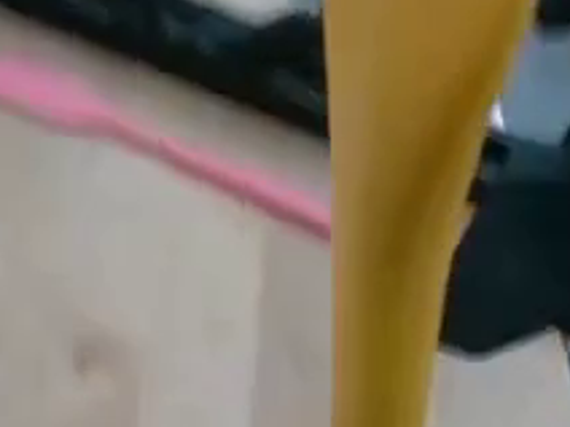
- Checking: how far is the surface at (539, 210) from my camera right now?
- 13.4 cm
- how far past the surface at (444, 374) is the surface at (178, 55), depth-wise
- 8.2 cm
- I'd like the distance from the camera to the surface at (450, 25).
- 5.6 cm
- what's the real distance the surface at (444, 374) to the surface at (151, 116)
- 20.4 cm
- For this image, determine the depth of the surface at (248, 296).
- 40.0 cm
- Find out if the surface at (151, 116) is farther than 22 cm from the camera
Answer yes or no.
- Yes
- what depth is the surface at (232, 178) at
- 45.6 cm
